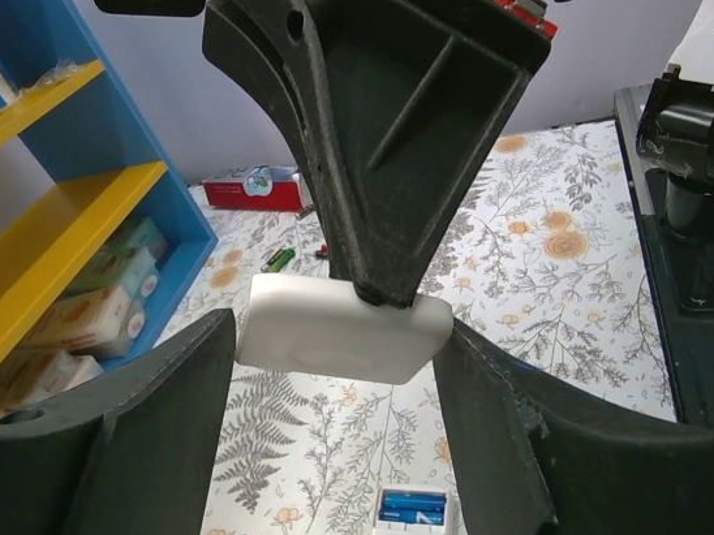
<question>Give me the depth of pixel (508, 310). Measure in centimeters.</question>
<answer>approx. 46.7 cm</answer>
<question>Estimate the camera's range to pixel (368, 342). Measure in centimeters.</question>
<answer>approx. 12.2 cm</answer>
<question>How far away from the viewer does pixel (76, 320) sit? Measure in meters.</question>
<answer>approx. 0.559 m</answer>
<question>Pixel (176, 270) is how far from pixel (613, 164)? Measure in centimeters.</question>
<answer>approx. 55.3 cm</answer>
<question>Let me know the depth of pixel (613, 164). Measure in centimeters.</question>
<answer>approx. 57.8 cm</answer>
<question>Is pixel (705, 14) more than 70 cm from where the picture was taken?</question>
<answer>no</answer>
